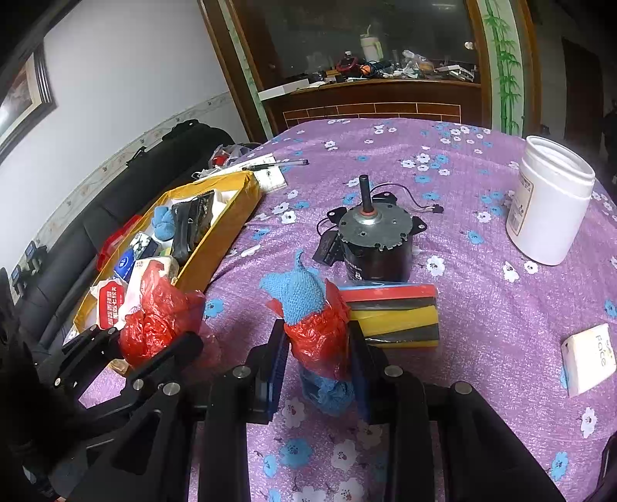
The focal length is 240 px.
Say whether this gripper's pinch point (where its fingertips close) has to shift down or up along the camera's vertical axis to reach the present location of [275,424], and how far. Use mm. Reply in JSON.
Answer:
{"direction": "down", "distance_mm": 72}

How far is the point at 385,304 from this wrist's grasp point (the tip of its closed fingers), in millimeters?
61

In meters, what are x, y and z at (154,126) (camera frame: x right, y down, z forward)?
(-1.044, -0.905, 1.084)

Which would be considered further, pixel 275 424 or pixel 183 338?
pixel 275 424

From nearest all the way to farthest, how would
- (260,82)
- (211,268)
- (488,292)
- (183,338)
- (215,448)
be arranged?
(215,448) < (183,338) < (488,292) < (211,268) < (260,82)

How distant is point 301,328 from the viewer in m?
0.10

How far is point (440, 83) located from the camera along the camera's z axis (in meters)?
0.69

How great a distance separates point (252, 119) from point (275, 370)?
1.84 metres

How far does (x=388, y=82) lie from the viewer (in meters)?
0.79

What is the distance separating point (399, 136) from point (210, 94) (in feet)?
5.50

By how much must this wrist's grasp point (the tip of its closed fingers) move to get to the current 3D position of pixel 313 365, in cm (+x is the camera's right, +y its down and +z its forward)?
(-0.1, 0.8, -2.9)

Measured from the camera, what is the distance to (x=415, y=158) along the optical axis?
340 mm

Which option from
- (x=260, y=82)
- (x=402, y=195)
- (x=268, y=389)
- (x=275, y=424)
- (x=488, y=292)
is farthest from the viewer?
(x=260, y=82)

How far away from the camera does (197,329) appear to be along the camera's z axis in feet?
0.42

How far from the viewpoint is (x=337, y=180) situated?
0.34 metres

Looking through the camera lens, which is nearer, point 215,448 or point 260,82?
point 215,448

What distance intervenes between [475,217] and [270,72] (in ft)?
5.13

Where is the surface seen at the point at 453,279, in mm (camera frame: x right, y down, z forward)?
(119, 13, 177)

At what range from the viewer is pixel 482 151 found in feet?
1.06

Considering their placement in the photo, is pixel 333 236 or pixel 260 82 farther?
pixel 260 82

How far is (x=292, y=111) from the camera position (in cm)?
118.4

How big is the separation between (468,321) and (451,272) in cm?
4.9

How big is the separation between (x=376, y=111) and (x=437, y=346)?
1.13m

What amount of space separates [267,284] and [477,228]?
22.6 centimetres

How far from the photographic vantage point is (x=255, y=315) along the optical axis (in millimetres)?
206

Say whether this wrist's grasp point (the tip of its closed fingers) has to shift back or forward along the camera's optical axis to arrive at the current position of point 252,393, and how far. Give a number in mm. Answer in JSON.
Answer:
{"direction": "back", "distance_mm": 59}

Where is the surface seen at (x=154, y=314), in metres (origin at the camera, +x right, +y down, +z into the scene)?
(-0.093, 0.028, 0.112)
